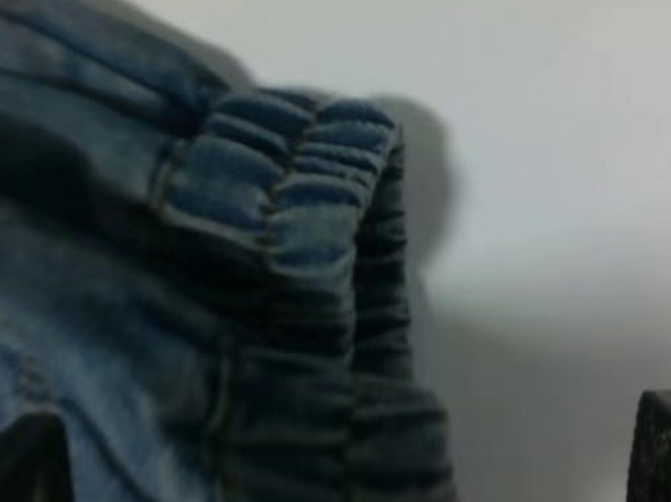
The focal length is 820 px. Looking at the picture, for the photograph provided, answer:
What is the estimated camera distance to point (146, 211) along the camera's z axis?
6.21 inches

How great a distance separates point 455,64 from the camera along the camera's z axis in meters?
0.175

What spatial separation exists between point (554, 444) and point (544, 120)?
69mm

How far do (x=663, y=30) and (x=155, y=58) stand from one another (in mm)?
104

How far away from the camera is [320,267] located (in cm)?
15.1

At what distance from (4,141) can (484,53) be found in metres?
0.100

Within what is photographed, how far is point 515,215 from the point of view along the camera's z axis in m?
0.174

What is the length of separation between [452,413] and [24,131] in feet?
0.352

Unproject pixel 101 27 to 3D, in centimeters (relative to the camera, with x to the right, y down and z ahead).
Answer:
(-4.9, -4.7, 17.5)

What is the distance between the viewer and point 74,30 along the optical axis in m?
0.174

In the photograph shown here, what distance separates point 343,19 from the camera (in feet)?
0.586

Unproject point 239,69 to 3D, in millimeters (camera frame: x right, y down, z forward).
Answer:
(-21, -40, 182)

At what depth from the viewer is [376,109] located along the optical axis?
0.535ft

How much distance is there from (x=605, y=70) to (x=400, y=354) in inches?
2.85

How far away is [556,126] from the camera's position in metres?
0.172

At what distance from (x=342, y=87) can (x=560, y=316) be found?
0.223 ft

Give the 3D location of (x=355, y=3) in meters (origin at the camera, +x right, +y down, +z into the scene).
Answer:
(0.004, -0.054, 0.178)

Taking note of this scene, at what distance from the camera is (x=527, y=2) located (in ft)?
0.563
